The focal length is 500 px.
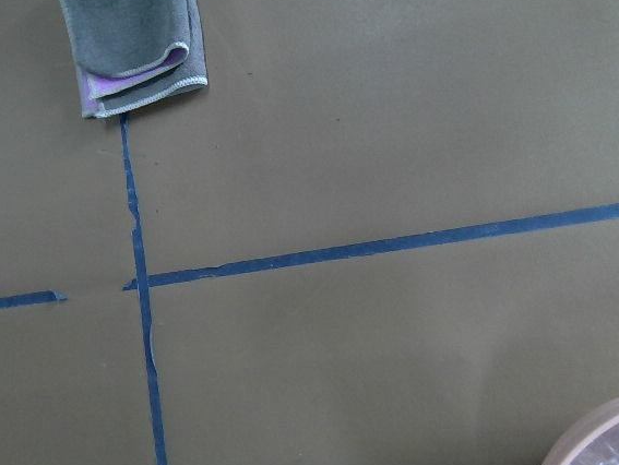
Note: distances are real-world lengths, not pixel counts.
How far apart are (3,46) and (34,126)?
8.7 centimetres

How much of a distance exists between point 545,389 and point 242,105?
12.22 inches

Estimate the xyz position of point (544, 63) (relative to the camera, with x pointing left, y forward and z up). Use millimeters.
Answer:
(-168, 365, 121)

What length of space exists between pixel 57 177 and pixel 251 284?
205 millimetres

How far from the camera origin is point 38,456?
0.437 metres

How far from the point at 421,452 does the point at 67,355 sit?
0.305 metres

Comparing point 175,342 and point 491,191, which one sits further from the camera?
point 175,342

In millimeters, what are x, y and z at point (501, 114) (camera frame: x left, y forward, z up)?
(-140, 370, 86)

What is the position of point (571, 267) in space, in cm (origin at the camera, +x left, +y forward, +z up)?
(-18.2, 35.6, -2.5)

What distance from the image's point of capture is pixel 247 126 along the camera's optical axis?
1.345 ft

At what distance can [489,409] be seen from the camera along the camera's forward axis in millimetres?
363

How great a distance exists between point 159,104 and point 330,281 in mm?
209

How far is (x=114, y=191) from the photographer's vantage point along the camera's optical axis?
0.433m

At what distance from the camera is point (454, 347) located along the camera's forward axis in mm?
370

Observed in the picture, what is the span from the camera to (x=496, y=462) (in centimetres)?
36.1

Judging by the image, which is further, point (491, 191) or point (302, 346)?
point (302, 346)

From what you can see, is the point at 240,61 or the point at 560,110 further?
the point at 240,61

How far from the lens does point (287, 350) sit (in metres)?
0.395

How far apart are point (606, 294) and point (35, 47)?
1.687 feet

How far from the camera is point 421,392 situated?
0.373 metres

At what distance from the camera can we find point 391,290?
381 millimetres
